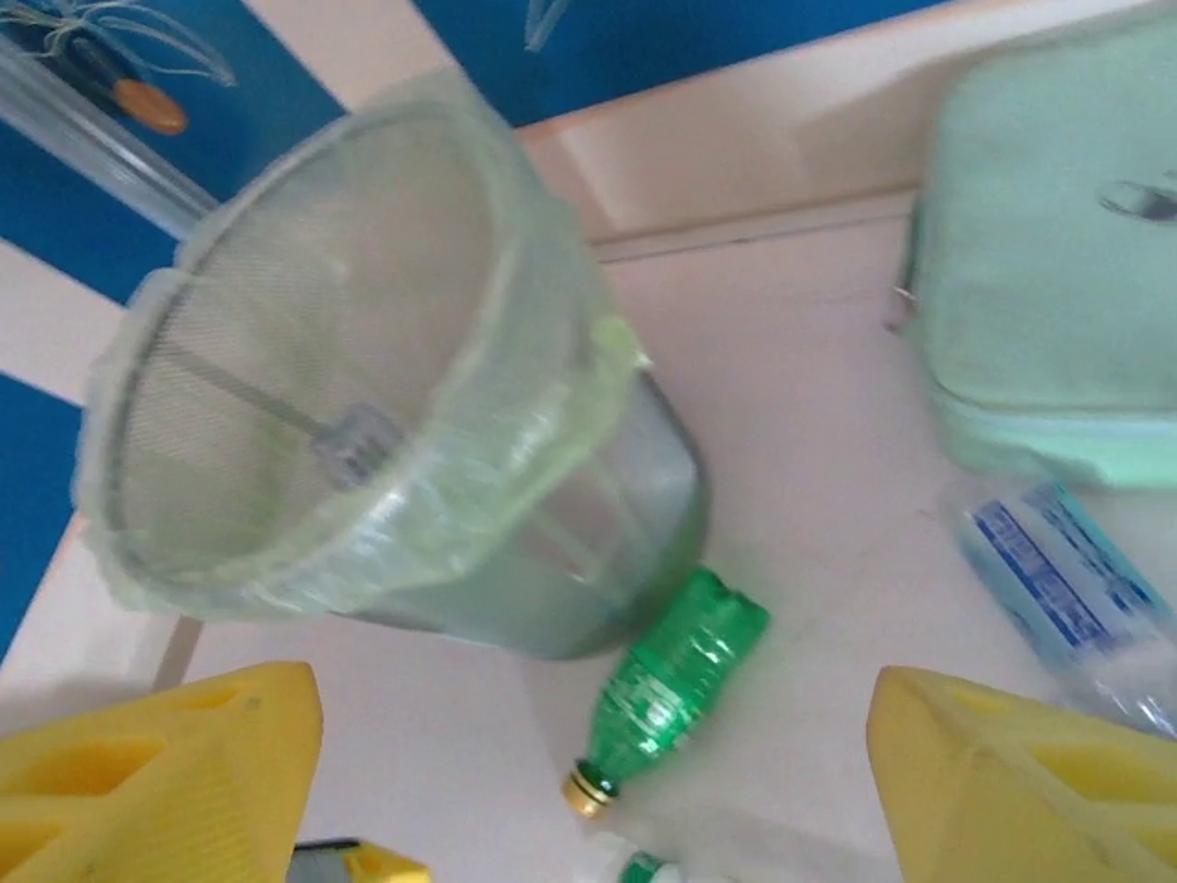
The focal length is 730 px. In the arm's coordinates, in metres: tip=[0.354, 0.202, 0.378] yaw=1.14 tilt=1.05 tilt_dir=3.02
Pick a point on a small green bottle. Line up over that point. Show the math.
Small green bottle: pixel (668, 679)
Where the gripper would land: (916, 808)
Offset right in the image: about -0.114 m
Offset up in the image: about 0.065 m
Image right, in the arm's axes = (cos(yaw), sin(yaw)) = (cos(1.14), sin(1.14)) = (0.418, 0.909)
Image up, in the arm's axes = (-sin(yaw), cos(yaw)) = (-0.909, 0.418)
Move = offset right * image right + offset up * image up = -0.114 * (0.418, 0.909) + 0.065 * (-0.909, 0.418) = (-0.107, -0.076) m
Target = tip + move = (0.354, 0.202) + (-0.107, -0.076) = (0.247, 0.126) m
Length of the move = sqrt((-0.107)^2 + (-0.076)^2) = 0.131 m
Lined up to begin with (within 0.02 m)? 0.131 >= 0.02, so no
